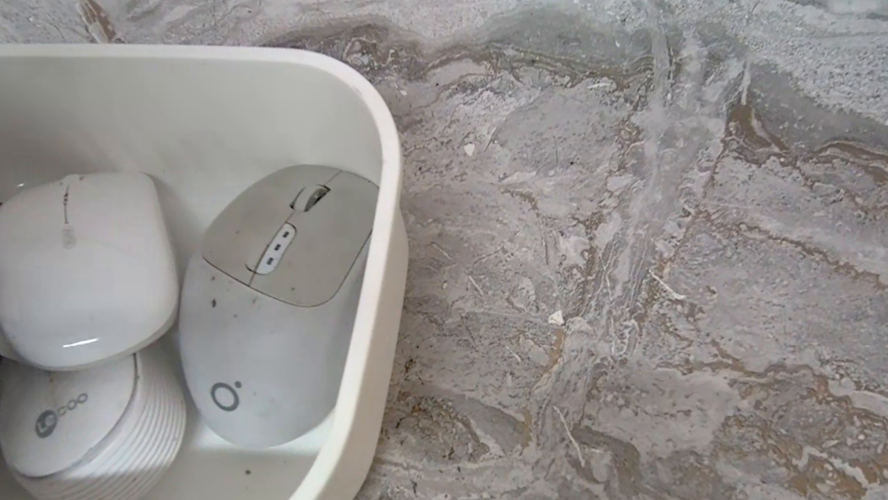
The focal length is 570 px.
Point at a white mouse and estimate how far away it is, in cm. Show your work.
Location: (275, 270)
Edges: (240, 445), (296, 166)
Size in the image = sqrt((296 - 240)**2 + (445 - 166)**2) = 285 px
Actual size ~ 10.5 cm
Depth = focal length * actual size / size in the image = 570 * 10.5 / 285 = 21.0 cm
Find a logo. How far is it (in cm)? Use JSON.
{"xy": [50, 415], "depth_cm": 19.9}
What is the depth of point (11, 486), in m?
0.23
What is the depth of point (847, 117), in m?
0.24
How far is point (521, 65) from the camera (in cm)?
27.2
